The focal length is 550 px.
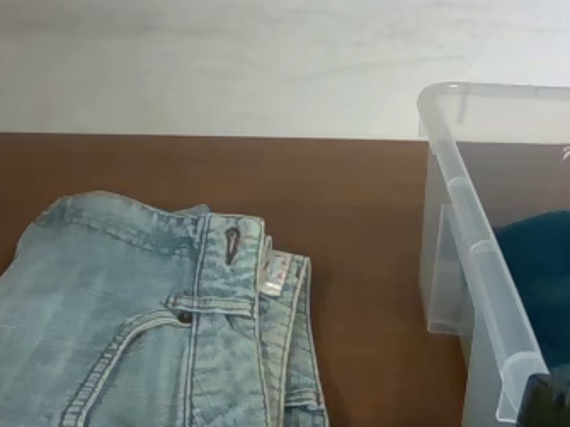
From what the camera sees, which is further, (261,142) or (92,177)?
(261,142)

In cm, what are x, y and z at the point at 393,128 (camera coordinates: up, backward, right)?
(9.6, -62.9, 12.1)

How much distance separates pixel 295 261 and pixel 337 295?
4.5cm

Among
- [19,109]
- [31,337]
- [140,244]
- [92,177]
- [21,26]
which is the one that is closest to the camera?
[31,337]

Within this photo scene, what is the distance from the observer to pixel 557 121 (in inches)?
14.23

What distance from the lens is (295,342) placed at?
1.054 ft

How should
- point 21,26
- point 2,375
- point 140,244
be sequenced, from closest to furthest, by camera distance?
point 2,375
point 140,244
point 21,26

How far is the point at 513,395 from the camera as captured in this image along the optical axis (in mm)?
149

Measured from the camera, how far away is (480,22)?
56.9 centimetres

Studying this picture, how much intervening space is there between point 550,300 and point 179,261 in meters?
0.212

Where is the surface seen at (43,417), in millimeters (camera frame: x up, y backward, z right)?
(-92, -241, -109)

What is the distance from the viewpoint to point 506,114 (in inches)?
14.32

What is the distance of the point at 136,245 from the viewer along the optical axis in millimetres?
358

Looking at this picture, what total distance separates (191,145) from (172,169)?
61 millimetres

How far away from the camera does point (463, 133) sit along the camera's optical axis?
37.0 centimetres

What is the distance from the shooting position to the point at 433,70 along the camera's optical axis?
59.4cm

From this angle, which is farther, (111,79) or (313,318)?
(111,79)

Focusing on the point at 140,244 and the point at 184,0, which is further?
the point at 184,0

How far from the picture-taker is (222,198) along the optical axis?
20.10 inches

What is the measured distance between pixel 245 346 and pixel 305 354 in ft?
0.128

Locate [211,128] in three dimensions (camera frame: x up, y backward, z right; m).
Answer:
(0.098, -0.633, -0.085)

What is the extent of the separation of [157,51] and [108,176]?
150mm

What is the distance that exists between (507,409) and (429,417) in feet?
0.545
